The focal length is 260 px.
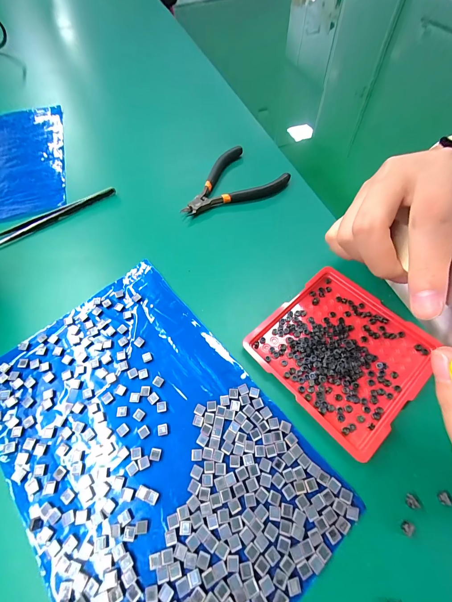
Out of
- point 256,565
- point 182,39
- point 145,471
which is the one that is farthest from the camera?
point 182,39

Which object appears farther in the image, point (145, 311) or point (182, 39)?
point (182, 39)

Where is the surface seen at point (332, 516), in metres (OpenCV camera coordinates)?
(0.057, 0.116, 0.140)

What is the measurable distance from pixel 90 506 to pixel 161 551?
1.83 inches

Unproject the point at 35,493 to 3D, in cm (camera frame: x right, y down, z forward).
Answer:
(-11.0, 11.2, 15.1)

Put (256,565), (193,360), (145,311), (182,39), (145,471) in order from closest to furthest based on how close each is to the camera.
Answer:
(256,565) < (145,471) < (193,360) < (145,311) < (182,39)

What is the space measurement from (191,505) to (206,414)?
47 millimetres

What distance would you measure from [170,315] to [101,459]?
102 mm

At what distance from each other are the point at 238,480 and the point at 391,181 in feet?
0.619

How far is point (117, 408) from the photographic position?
0.173 metres

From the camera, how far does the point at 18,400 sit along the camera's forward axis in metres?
0.178

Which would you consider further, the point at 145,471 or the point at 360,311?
the point at 360,311

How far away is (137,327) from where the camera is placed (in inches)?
7.98

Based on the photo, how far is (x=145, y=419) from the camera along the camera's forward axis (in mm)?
169

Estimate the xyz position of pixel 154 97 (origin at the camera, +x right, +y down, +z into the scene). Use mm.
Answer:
(-291, -829, 1061)

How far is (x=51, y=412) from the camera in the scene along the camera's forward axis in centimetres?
17.3

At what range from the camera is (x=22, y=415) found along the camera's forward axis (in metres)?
0.172

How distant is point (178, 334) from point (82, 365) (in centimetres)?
7.2

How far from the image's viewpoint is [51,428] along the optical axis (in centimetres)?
16.9

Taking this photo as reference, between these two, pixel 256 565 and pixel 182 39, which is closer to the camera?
pixel 256 565

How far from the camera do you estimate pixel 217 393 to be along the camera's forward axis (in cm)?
17.5

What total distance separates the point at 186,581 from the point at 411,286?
0.597ft

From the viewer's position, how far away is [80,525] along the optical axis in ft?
0.472
